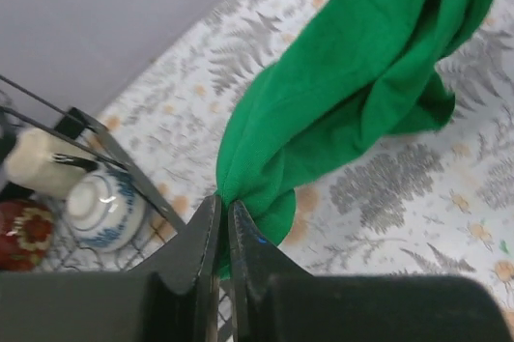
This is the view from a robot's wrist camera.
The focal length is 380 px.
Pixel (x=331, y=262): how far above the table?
0 mm

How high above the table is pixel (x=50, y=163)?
96 mm

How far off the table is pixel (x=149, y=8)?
64 mm

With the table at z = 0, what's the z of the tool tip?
324 mm

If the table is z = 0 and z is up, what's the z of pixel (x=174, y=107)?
0 mm

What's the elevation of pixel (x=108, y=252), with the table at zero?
18 mm

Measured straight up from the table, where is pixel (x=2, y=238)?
76 mm

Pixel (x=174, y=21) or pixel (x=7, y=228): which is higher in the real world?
Pixel (x=7, y=228)

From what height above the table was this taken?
459 mm

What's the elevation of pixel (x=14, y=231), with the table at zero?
69 mm

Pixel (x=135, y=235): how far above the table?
22 mm

